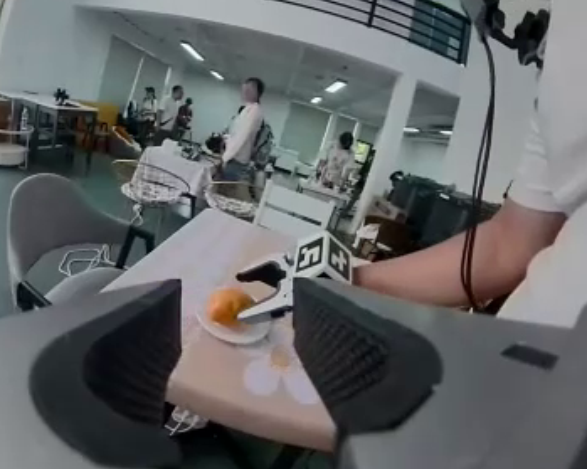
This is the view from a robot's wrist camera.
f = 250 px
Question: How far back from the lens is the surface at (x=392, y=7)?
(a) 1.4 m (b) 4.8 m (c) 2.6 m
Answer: c

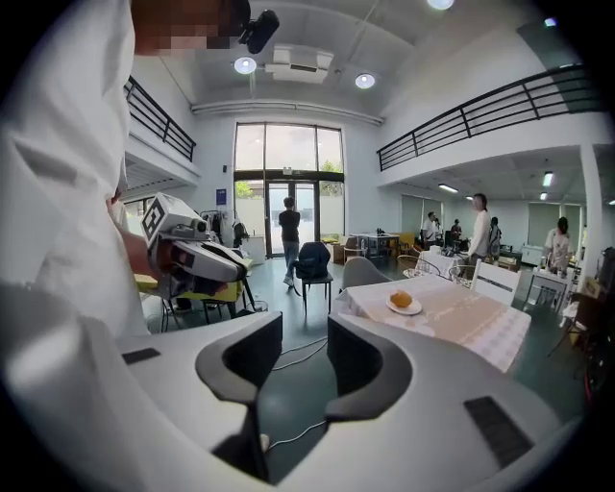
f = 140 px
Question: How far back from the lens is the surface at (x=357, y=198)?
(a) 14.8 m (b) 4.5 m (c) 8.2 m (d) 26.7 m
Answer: b

